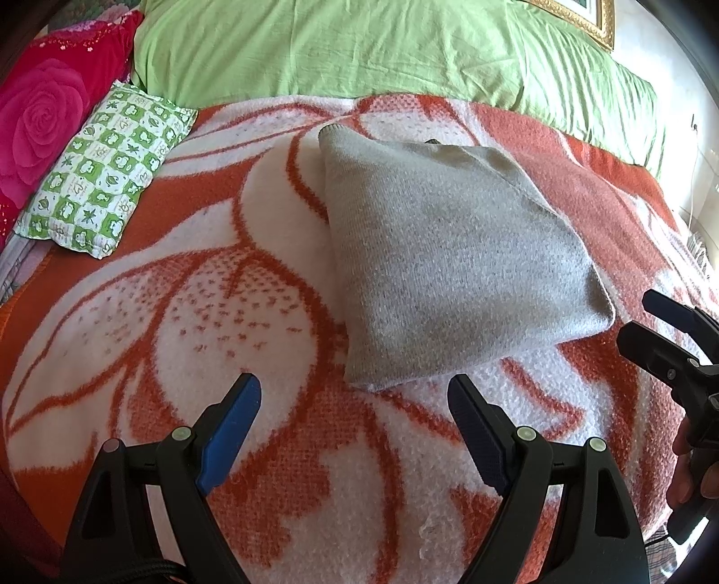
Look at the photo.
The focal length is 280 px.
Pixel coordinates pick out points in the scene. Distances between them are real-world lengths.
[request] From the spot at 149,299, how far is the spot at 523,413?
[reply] 13.4 in
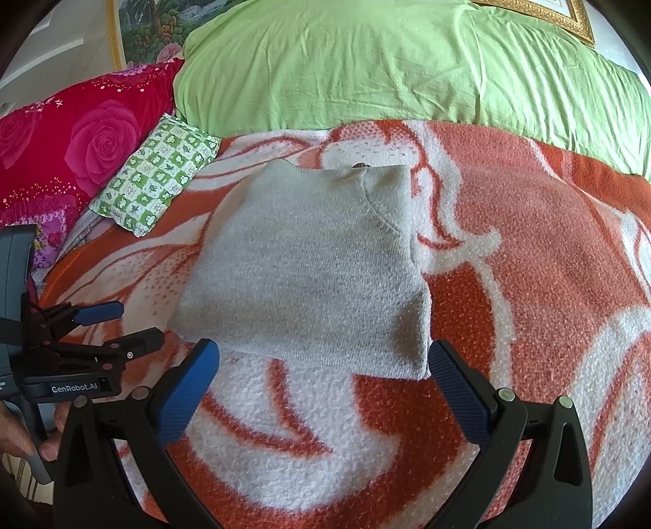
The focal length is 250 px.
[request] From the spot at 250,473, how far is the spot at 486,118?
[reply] 23.7 in
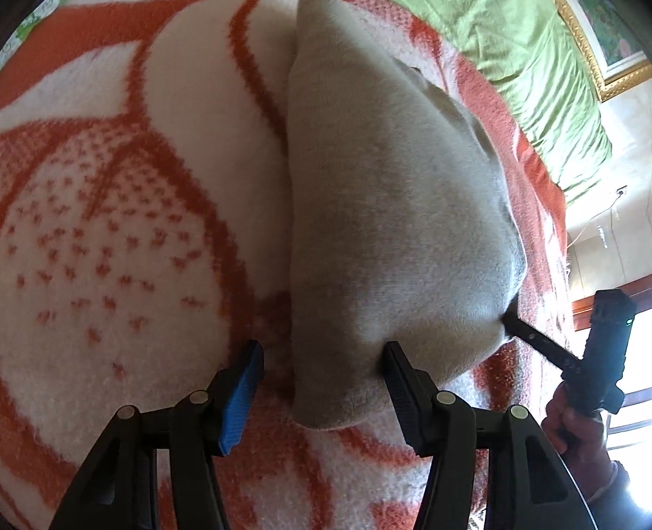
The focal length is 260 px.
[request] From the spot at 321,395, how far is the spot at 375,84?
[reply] 6.0 in
